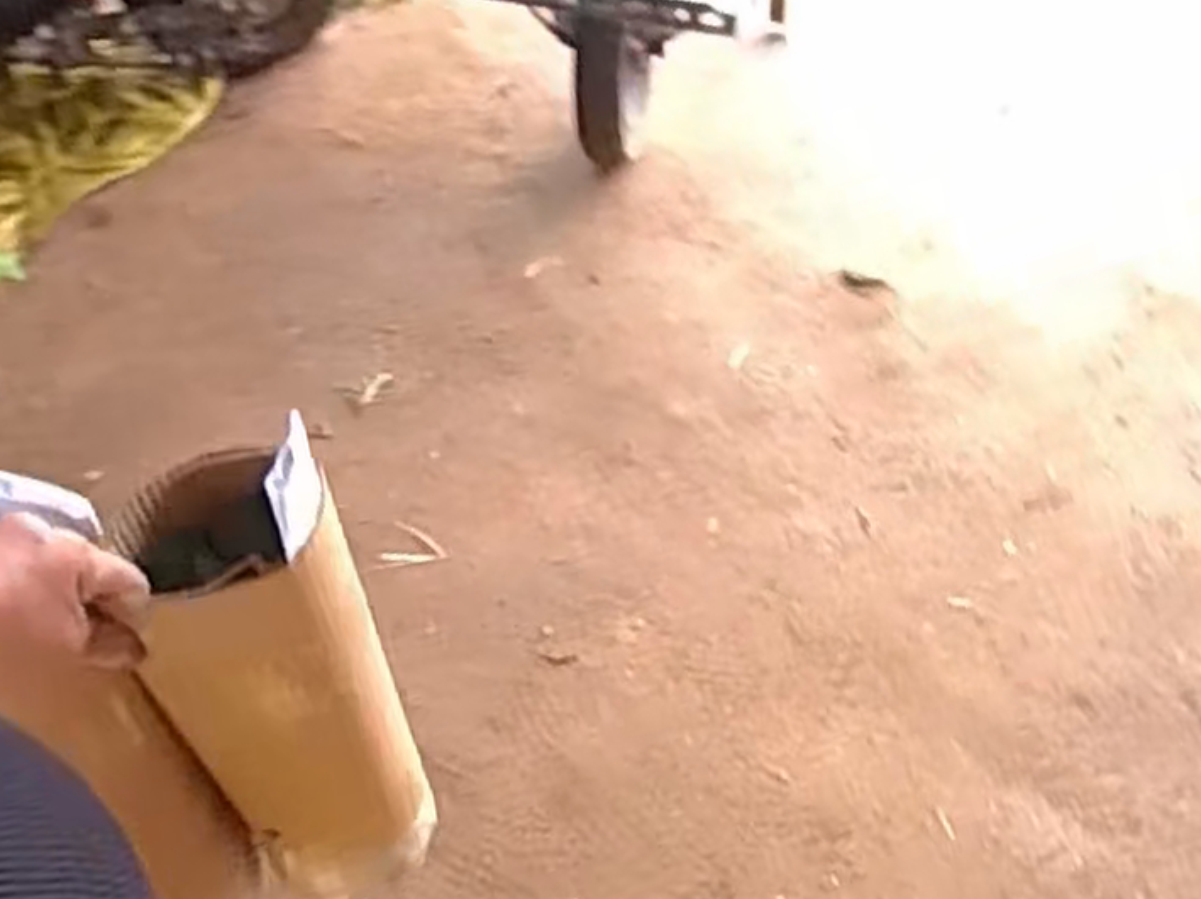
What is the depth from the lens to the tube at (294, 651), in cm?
72.1
